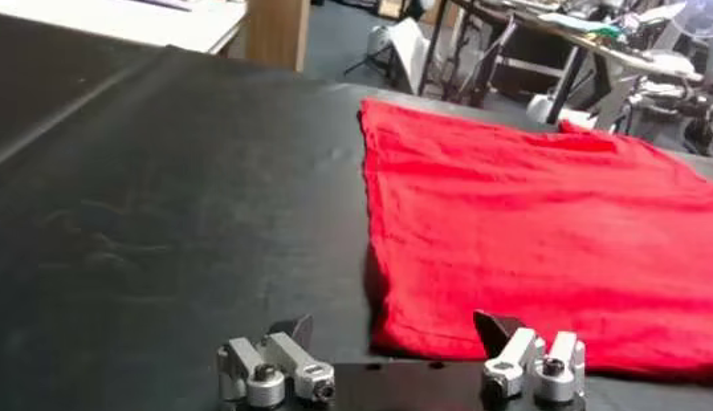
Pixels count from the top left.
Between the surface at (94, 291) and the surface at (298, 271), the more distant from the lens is the surface at (298, 271).
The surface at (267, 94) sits 20.7 inches from the camera.
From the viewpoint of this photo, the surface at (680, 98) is 59.5 inches away.
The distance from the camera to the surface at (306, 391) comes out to 6.1 inches.
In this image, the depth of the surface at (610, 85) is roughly 106.7 inches.
